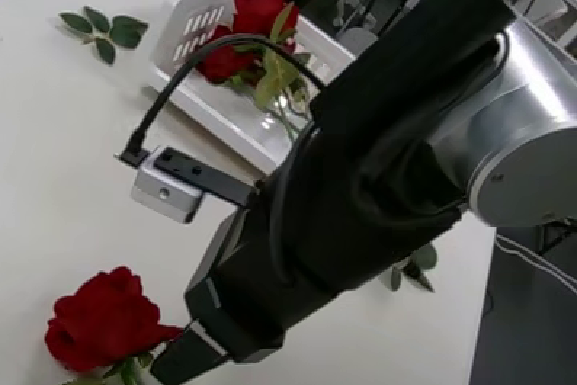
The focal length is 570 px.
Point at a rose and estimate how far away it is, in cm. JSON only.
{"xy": [106, 318], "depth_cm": 39.6}
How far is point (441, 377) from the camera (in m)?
0.63
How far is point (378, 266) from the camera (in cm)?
29.9
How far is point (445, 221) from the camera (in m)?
0.28
